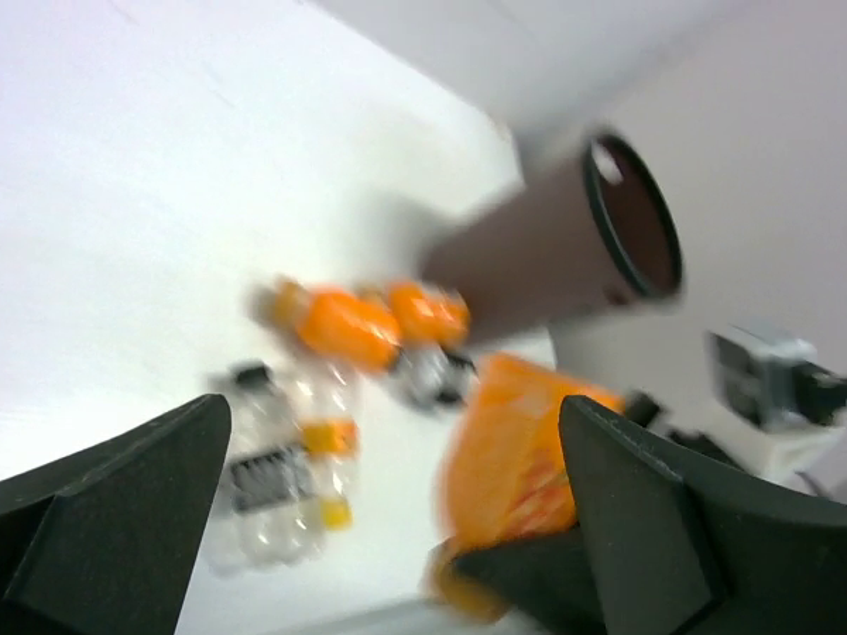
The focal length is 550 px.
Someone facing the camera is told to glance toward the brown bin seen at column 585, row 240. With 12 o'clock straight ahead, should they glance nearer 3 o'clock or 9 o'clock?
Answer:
9 o'clock
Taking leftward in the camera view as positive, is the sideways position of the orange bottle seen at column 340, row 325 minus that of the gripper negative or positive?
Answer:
positive
